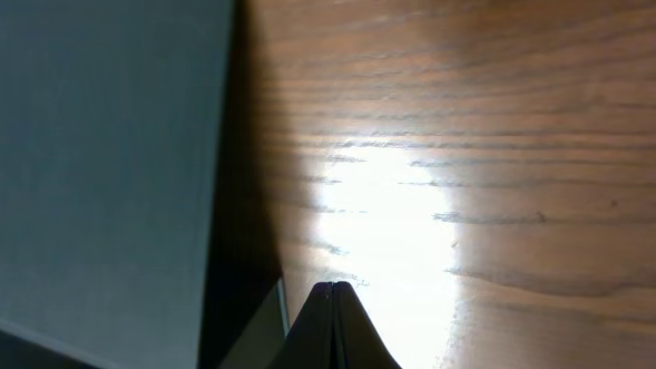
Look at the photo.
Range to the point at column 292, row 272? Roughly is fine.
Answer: about 22 cm
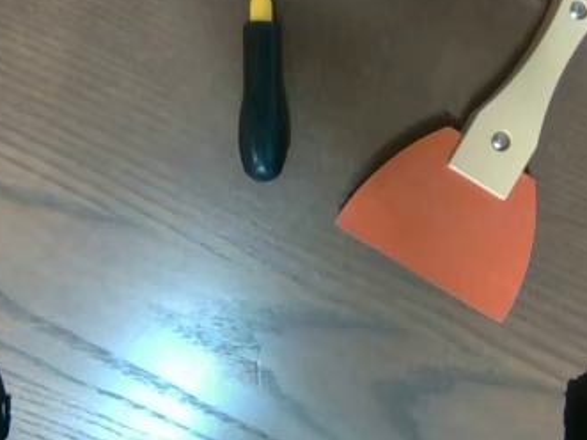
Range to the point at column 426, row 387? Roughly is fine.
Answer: about 30 cm
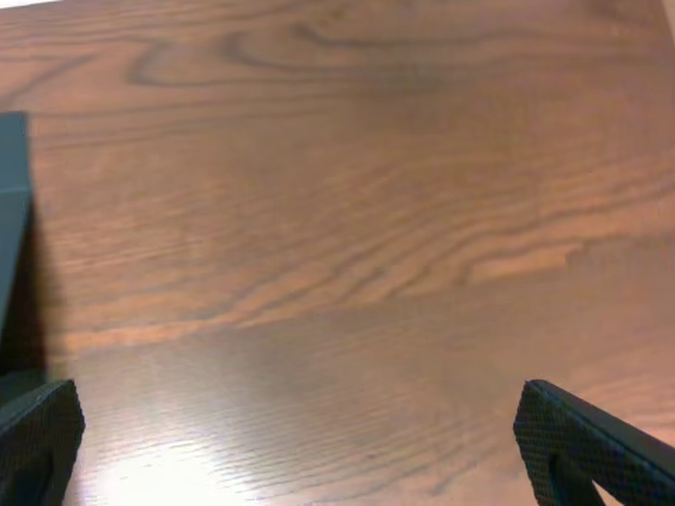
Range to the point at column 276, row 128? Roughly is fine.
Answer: about 44 cm
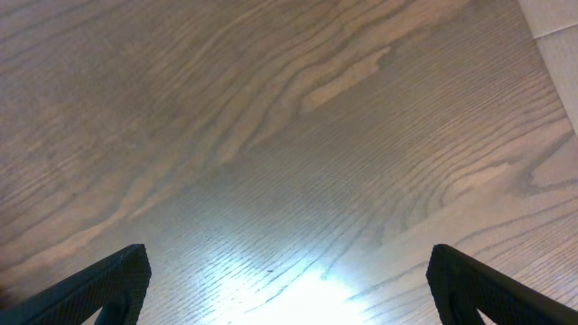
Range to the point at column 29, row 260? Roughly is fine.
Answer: about 32 cm
